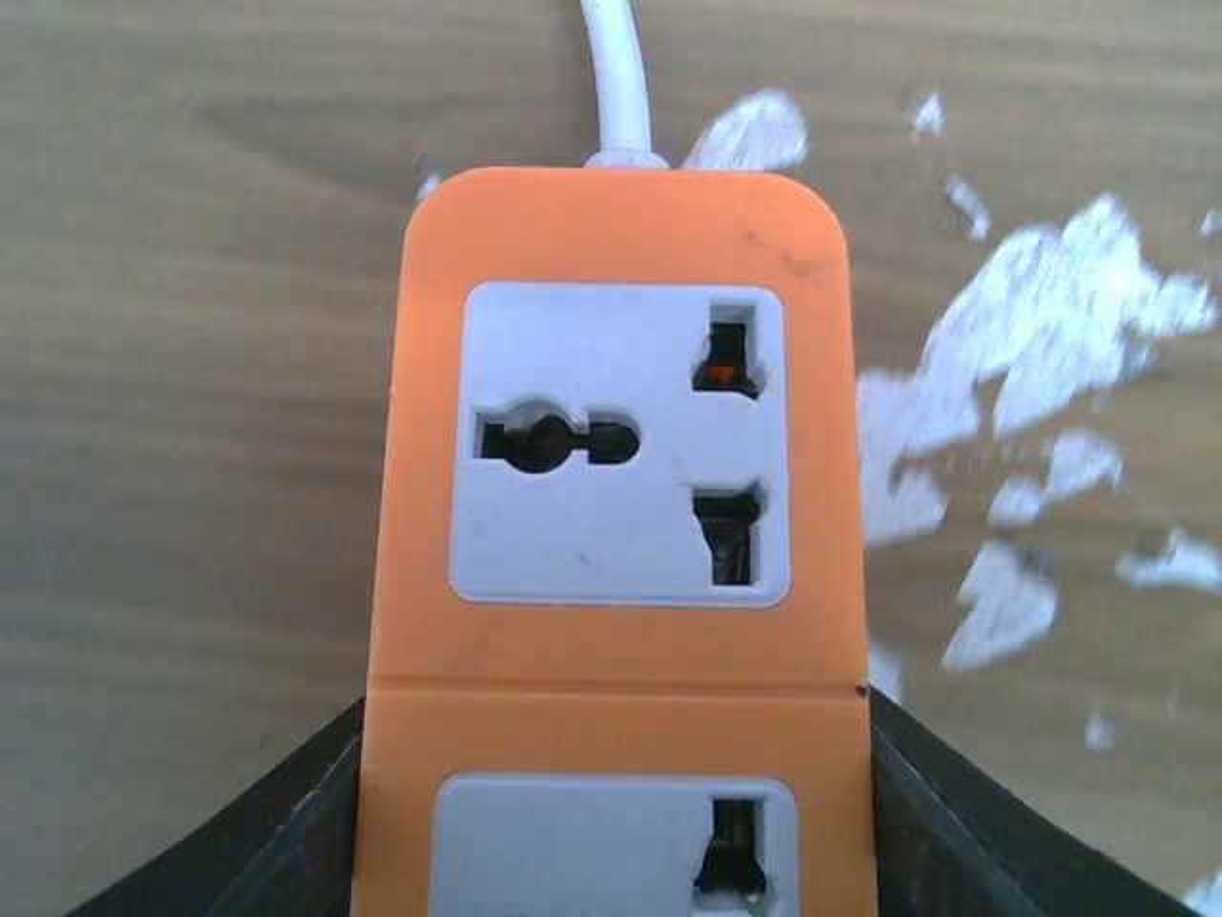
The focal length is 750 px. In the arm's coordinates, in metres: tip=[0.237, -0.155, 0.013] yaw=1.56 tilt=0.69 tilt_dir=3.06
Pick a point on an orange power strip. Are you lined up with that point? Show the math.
Orange power strip: pixel (482, 686)
Going straight down, the gripper lands at: (614, 735)
Error right in the image ≈ -0.014 m
Error up in the image ≈ 0.008 m
Image right, in the arm's axes = (cos(yaw), sin(yaw)) = (cos(1.56), sin(1.56)) = (0.011, 1.000)
Image up, in the arm's axes = (-sin(yaw), cos(yaw)) = (-1.000, 0.011)
Move = error right * image right + error up * image up = -0.014 * (0.011, 1.000) + 0.008 * (-1.000, 0.011) = (-0.008, -0.014) m
Goal = tip + move = (0.237, -0.155) + (-0.008, -0.014) = (0.229, -0.169) m
Distance to move = sqrt((-0.008)^2 + (-0.014)^2) = 0.016 m
Lined up (within 0.02 m)? 0.016 < 0.02, so yes
